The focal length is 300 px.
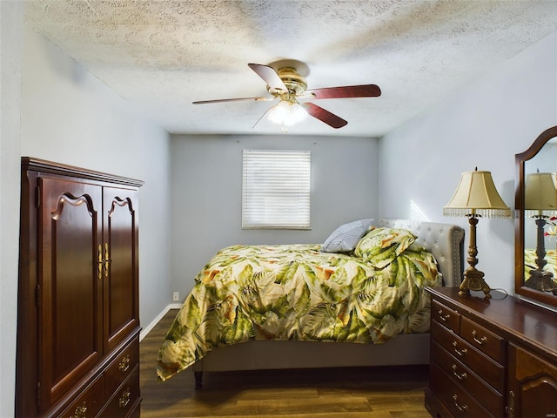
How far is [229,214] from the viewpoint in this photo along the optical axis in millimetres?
4254

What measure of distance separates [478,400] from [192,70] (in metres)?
2.68

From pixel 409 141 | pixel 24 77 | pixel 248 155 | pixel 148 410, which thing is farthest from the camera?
pixel 248 155

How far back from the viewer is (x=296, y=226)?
4.28 meters

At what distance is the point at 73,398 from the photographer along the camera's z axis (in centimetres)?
122

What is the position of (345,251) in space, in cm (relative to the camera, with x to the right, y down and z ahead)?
(68, 43, 307)

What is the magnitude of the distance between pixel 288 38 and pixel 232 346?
7.01ft

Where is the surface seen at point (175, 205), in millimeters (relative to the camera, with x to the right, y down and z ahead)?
(-1435, -42, 4207)

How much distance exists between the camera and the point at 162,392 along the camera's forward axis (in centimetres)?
225

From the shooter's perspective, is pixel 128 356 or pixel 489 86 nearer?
pixel 128 356

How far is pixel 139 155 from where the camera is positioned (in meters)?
3.14

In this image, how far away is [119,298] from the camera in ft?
5.34

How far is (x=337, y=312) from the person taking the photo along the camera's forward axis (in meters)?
2.27

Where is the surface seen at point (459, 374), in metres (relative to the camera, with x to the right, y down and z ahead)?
(1.03, 0.94, 1.71)

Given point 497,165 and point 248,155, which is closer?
point 497,165

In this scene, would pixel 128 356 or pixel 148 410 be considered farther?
pixel 148 410

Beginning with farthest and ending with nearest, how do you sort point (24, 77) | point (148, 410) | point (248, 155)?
point (248, 155), point (148, 410), point (24, 77)

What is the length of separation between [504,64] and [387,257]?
5.18 feet

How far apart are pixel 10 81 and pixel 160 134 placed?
3.07 metres

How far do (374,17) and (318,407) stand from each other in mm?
2437

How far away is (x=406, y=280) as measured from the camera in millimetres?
2320

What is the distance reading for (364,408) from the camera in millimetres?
2076

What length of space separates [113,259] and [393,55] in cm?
210
